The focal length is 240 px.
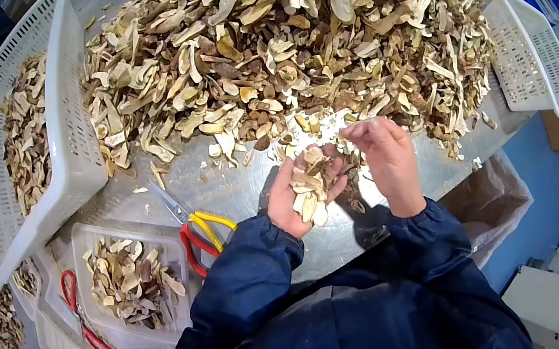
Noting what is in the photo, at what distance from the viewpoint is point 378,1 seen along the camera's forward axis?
0.839 ft

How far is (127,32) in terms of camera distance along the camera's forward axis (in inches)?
11.76

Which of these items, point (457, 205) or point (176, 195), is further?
point (457, 205)

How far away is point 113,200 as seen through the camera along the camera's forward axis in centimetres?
37.4

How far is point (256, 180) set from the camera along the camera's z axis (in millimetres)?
392

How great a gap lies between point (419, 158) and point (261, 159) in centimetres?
30.4

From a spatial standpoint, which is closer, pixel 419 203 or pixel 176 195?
pixel 419 203

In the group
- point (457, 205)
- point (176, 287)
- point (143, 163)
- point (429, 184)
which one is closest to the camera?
point (176, 287)

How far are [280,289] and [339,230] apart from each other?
144 millimetres

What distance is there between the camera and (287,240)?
31.4 centimetres

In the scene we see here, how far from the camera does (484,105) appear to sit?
0.450 m

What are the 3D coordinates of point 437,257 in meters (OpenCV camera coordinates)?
(0.241, 0.127, 0.302)

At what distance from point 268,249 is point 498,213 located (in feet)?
2.694

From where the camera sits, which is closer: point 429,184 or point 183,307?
point 183,307

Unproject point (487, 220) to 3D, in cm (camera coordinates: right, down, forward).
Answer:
(74.9, 15.7, 63.1)

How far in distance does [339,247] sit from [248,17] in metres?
0.381

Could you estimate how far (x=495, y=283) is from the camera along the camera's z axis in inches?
49.98

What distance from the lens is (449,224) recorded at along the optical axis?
26.8cm

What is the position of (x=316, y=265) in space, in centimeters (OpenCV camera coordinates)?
(6.0, 15.4, 38.9)

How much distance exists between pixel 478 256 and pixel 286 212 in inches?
20.99

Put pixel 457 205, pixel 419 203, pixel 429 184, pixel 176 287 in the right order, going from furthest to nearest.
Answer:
pixel 457 205 > pixel 429 184 > pixel 176 287 > pixel 419 203

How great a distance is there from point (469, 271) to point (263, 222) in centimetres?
31.3

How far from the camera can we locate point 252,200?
1.281 ft
